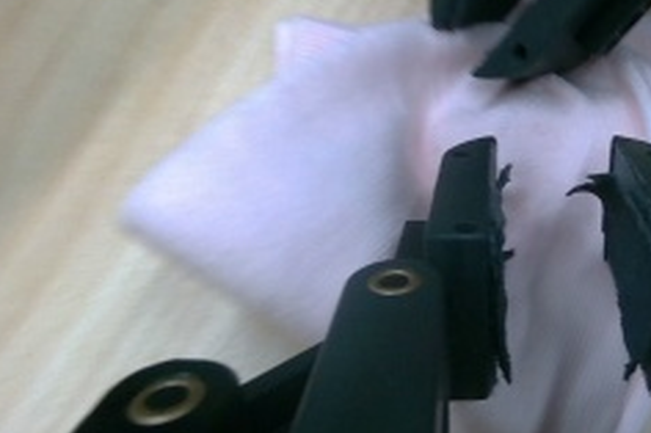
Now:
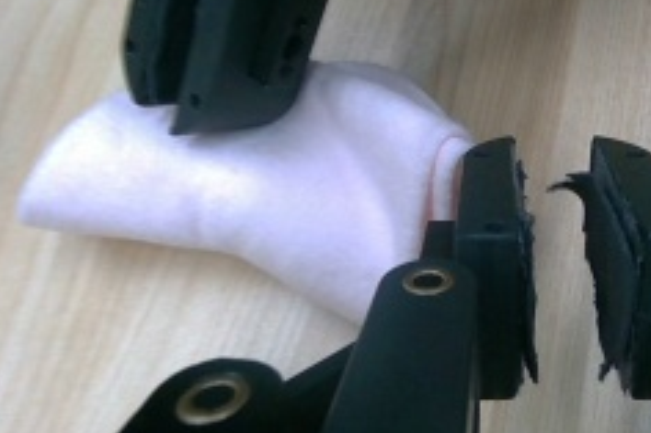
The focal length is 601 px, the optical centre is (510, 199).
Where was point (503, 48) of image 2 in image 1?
out of view
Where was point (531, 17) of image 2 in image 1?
out of view
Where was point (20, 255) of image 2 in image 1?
[172, 125]
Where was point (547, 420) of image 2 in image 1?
out of view
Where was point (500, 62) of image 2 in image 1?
out of view
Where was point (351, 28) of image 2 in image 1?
out of view
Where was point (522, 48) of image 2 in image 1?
out of view
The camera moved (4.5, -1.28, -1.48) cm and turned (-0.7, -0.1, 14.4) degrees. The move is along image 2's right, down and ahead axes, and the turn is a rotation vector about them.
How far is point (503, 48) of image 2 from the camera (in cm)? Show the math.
Match in image 1: out of view, so can't triangulate
Depth ≈ 16.1 cm
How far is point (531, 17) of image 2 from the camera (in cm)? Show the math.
Match in image 1: out of view, so can't triangulate
Depth ≈ 16.4 cm
